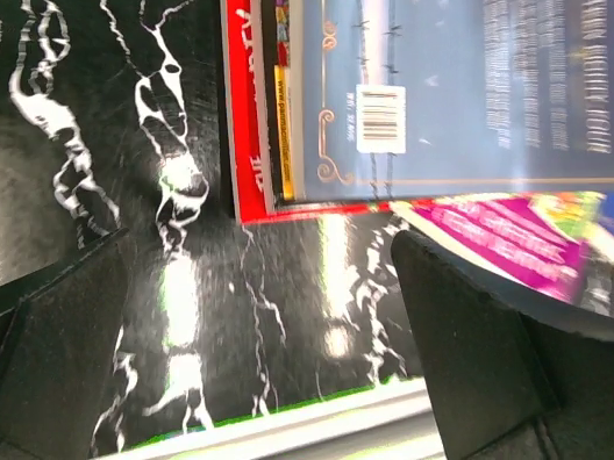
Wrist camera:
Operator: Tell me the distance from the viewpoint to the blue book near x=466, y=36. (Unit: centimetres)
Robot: Its depth is about 22.0cm.
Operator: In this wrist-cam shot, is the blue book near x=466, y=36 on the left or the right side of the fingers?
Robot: Right, judging by the image.
